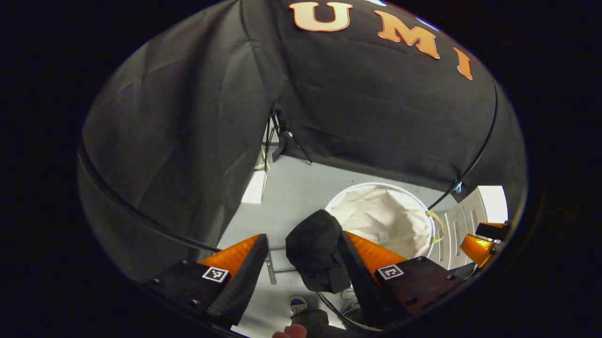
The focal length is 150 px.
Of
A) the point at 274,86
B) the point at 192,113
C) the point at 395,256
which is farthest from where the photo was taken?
the point at 274,86

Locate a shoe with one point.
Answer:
(297, 304)

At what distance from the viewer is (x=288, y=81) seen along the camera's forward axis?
2.438ft

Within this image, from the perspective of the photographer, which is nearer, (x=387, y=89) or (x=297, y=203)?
(x=387, y=89)

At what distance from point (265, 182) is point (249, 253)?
934 millimetres

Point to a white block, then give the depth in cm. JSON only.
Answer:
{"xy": [254, 188], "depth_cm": 97.8}

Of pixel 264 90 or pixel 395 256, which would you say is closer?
pixel 395 256

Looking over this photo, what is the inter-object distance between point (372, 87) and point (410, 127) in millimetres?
367

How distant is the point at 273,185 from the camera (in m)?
1.007

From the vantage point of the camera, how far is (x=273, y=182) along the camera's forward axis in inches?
40.33

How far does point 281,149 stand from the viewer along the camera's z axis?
43.75 inches

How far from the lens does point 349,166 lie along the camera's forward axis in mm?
1088

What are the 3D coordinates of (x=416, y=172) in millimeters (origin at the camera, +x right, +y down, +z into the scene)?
(918, 14, 921)

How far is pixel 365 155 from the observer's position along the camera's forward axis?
986 mm

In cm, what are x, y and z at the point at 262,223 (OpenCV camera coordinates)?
(-22.7, 35.6, 83.0)

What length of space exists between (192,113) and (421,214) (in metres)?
1.030

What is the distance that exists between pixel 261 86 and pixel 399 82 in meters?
0.775

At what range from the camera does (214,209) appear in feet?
2.509

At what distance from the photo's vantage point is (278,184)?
1.014 metres
